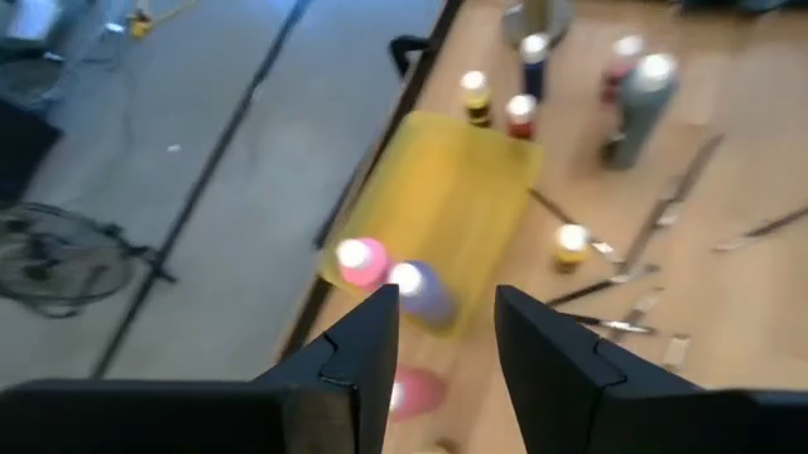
forward TCP travel left to the pink bottle seen at (419,389): 21.0 cm
forward TCP travel left to the white cap seen at (408,270): 23.7 cm
Up/down (gripper camera) from the tool axis to the pink bottle seen at (419,389): down
the white cap seen at (408,270) lateral offset from the fingertips: 1.1 cm to the left
